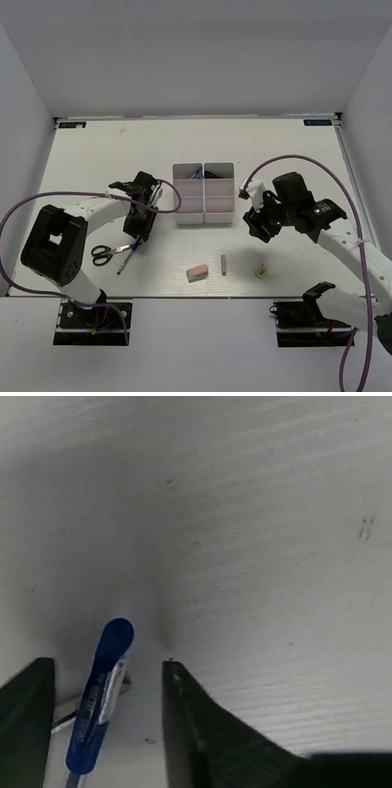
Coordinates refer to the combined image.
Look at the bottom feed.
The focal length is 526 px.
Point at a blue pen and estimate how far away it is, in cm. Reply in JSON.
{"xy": [98, 712], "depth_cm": 15.5}
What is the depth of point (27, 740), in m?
0.11
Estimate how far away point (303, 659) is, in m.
0.15
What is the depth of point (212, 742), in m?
0.09
